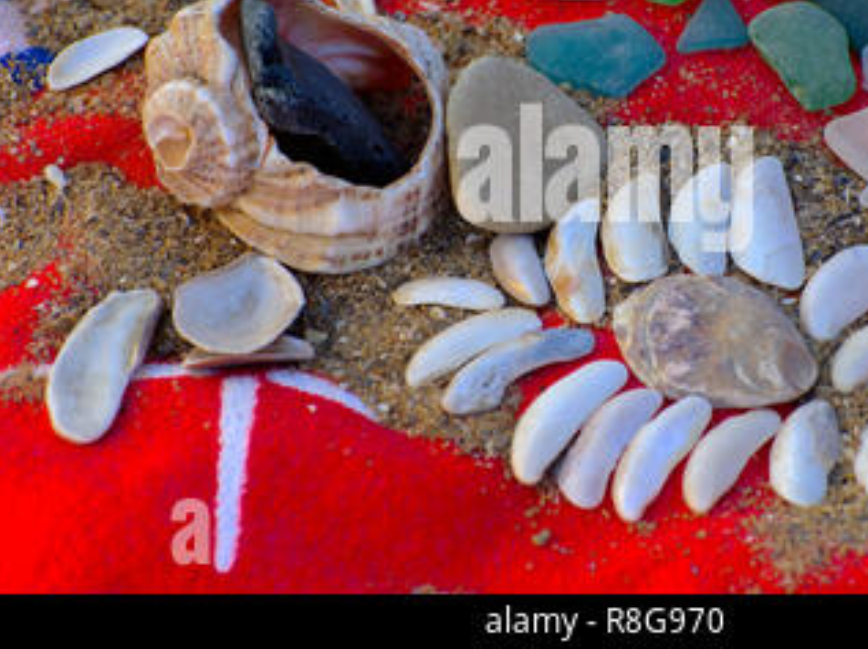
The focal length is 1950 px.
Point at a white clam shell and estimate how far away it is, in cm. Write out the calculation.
Position in the image: (99, 365)
Edge pixels: (61, 436), (141, 291)
Size in the image = √((141 − 61)² + (436 − 291)²) = 166 px
Physical size ≈ 3.1 cm
Depth = focal length × physical size / size in the image = 1950 × 3.1 / 166 = 36.4 cm
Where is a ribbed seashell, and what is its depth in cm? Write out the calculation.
Position in the image: (247, 154)
Edge pixels: (149, 45), (428, 223)
Size in the image = √((428 − 149)² + (223 − 45)²) = 331 px
Physical size ≈ 6.5 cm
Depth = focal length × physical size / size in the image = 1950 × 6.5 / 331 = 38.3 cm
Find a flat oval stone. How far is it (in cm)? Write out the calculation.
Position in the image: (713, 343)
Edge pixels: (614, 313), (817, 371)
Size in the image = √((817 − 614)² + (371 − 313)²) = 211 px
Physical size ≈ 3.9 cm
Depth = focal length × physical size / size in the image = 1950 × 3.9 / 211 = 36.0 cm
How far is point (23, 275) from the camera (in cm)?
38.2
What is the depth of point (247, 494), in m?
0.346
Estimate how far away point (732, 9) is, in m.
0.422
